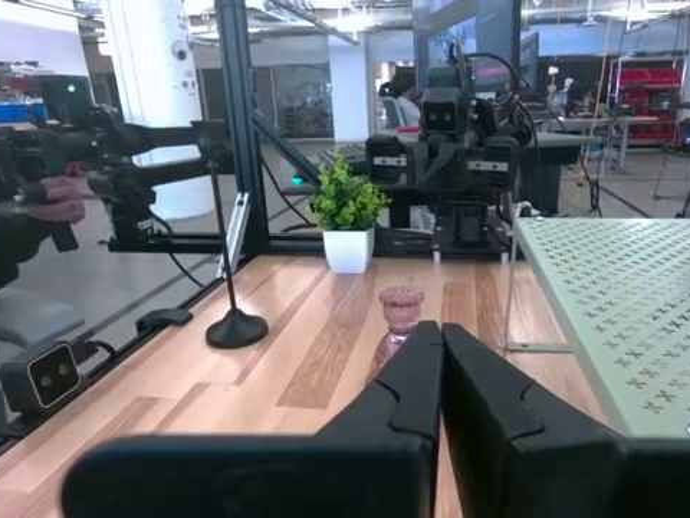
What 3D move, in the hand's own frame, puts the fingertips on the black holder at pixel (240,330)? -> Left 0.179 m / down 0.190 m / forward 0.352 m
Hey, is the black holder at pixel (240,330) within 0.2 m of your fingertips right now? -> No
